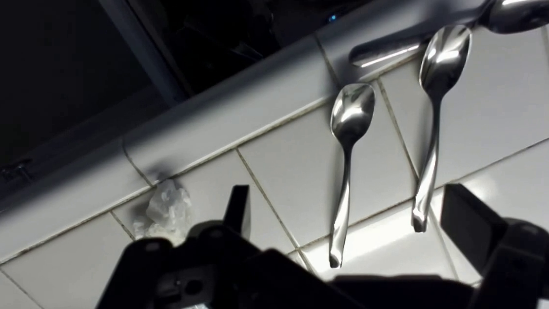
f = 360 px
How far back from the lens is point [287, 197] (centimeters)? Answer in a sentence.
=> In this image, the depth of point [287, 197] is roughly 28cm.
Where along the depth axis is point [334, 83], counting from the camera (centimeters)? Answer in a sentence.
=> The camera is separated from point [334, 83] by 24cm.
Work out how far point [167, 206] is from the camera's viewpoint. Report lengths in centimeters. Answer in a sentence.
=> The distance from the camera to point [167, 206] is 25cm.
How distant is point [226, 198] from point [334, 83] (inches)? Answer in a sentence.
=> A straight line from point [334, 83] to point [226, 198] would be 5in long.
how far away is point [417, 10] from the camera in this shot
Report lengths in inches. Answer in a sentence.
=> The z-distance from the camera to point [417, 10] is 9in.
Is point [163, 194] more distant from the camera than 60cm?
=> no
